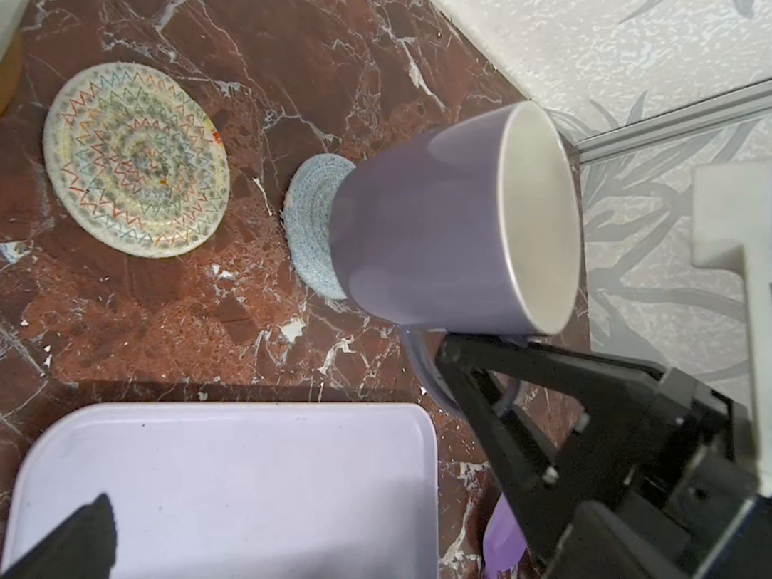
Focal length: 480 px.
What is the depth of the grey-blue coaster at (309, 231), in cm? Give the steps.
Physical size ≈ 9.9 cm
Edges: (311, 289), (321, 154)
Size in the image = √((321 − 311)² + (289 − 154)²) = 135 px
Depth = focal length × physical size / size in the image = 480 × 9.9 / 135 = 35.2 cm
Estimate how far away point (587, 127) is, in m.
0.82
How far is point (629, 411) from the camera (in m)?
0.15
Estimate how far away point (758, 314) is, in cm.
13.8
